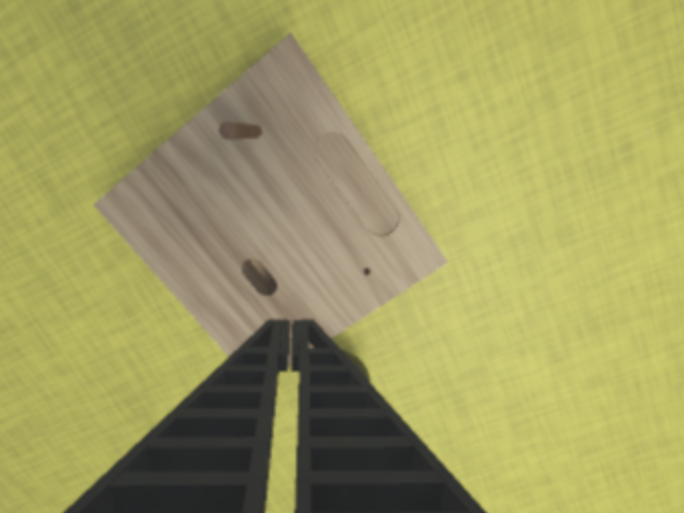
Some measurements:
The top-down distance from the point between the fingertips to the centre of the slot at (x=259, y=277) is 32 mm.
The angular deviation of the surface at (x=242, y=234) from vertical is 90 degrees.
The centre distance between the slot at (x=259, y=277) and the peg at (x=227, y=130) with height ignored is 74 mm.
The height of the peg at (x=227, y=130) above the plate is 51 mm.
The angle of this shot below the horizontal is 74 degrees.
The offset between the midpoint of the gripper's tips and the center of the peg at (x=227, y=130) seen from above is 64 mm.
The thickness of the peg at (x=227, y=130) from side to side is 6 mm.
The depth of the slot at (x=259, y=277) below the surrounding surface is 22 mm.
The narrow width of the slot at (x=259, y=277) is 13 mm.
